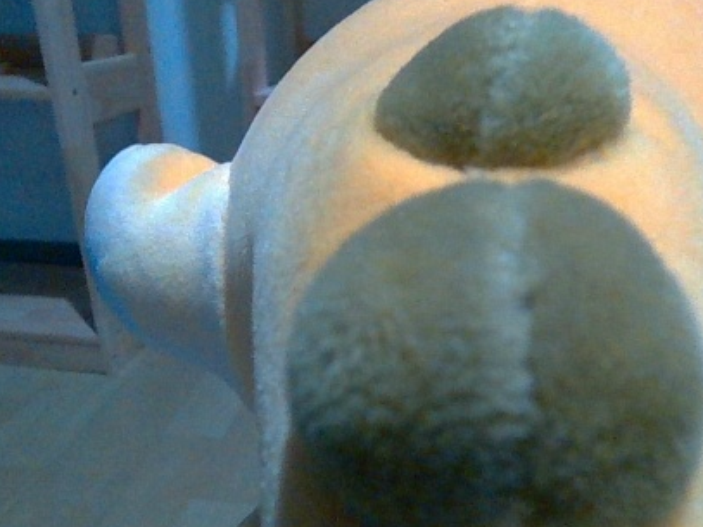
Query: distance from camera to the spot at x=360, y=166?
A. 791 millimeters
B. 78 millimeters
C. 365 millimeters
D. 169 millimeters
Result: B
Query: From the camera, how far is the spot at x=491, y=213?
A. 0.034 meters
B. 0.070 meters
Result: B
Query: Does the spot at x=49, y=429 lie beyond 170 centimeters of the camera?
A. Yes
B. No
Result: B
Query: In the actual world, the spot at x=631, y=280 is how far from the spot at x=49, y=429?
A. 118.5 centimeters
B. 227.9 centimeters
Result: A
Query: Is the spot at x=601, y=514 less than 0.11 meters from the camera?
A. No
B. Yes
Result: B
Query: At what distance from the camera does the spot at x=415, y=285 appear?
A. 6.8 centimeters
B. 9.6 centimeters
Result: A
